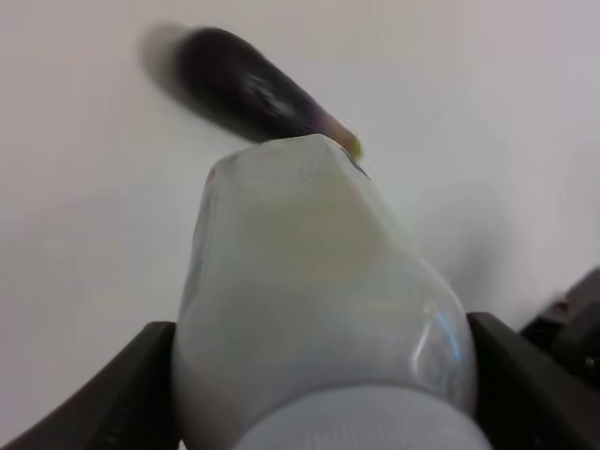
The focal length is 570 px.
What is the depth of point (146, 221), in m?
0.351
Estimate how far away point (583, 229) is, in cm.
65.7
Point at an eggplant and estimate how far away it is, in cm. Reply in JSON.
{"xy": [223, 72], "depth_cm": 33.7}
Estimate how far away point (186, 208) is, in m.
0.365
